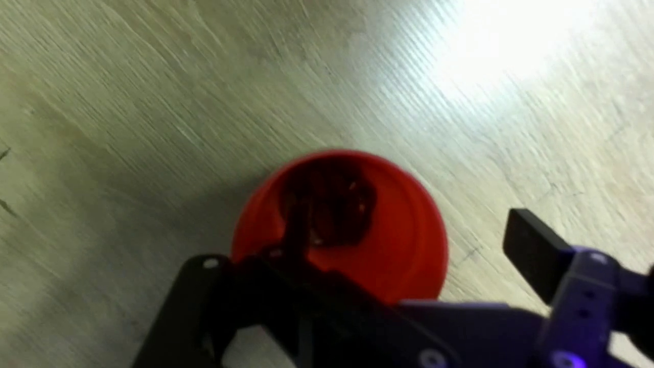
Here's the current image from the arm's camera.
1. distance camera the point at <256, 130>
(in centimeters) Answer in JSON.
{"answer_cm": 21.5}
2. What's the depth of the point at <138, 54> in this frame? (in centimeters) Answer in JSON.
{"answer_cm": 20.6}
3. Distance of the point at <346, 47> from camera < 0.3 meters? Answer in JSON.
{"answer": true}
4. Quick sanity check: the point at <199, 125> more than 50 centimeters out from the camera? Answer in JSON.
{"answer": false}
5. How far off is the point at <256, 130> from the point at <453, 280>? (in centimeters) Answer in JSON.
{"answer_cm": 15.3}
